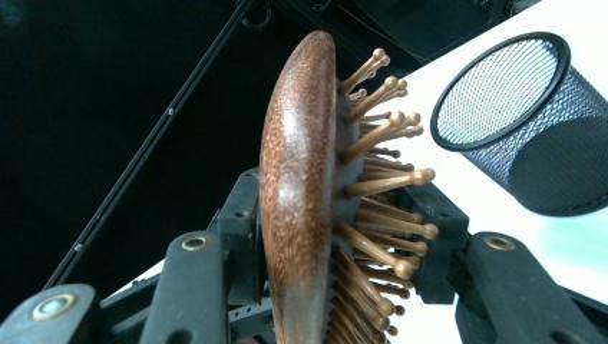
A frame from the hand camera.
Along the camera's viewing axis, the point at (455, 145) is 201 millimeters out.
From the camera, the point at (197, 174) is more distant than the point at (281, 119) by 1126 millimeters.
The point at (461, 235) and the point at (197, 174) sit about 1205 millimeters from each other.
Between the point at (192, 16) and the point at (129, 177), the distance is 662 millimeters.
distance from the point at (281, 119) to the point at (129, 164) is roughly 1167 millimeters
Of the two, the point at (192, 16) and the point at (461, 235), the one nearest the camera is the point at (461, 235).
